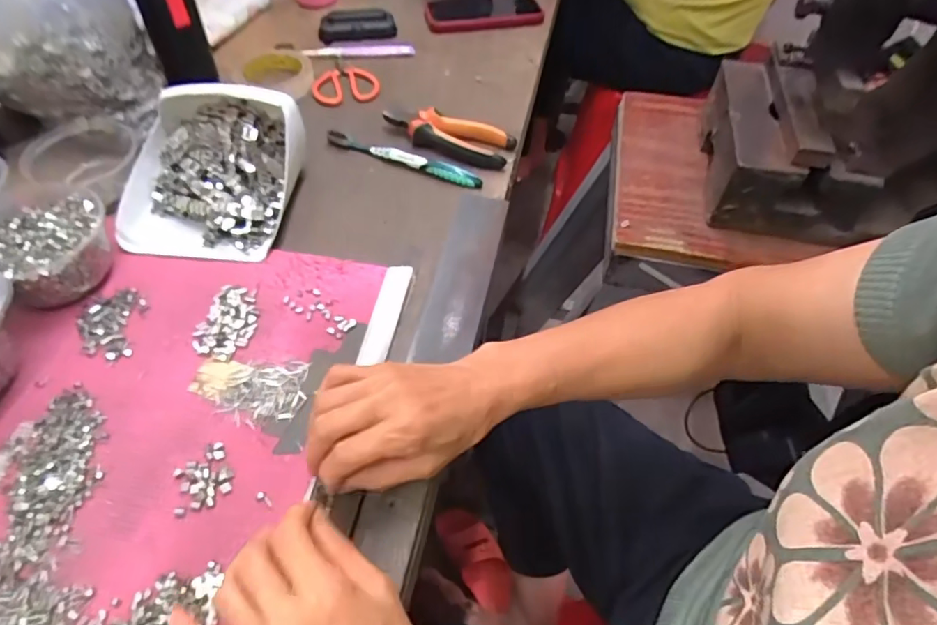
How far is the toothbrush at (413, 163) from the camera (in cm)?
60.6
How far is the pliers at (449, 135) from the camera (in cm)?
62.8
